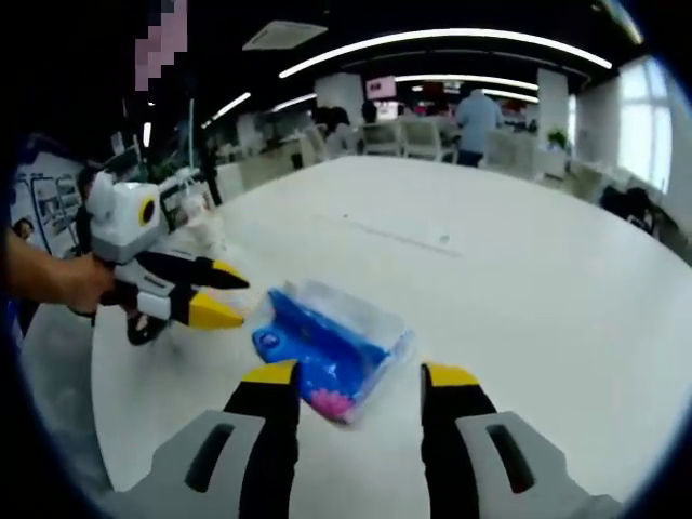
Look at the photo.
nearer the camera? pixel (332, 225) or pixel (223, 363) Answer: pixel (223, 363)
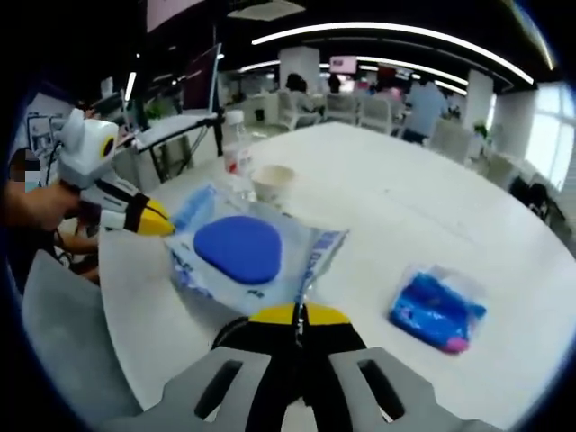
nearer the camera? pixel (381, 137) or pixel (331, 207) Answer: pixel (331, 207)
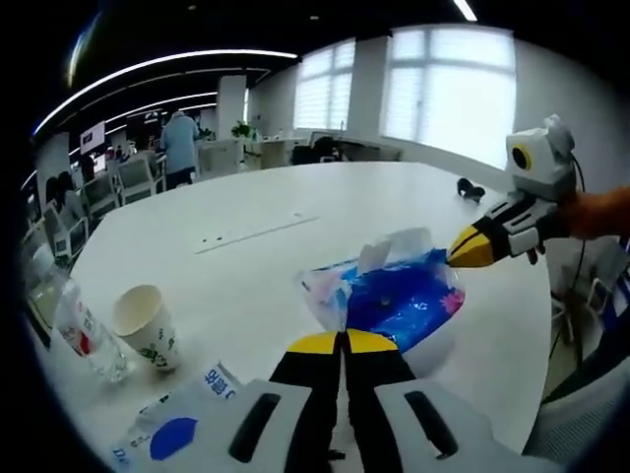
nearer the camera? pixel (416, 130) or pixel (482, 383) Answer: pixel (482, 383)
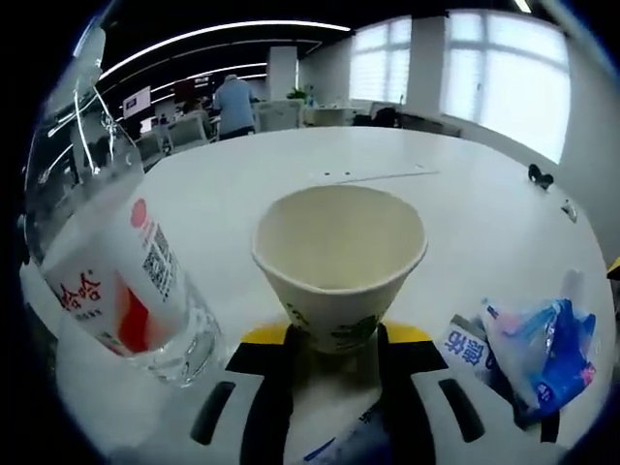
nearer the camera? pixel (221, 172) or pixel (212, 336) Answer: pixel (212, 336)
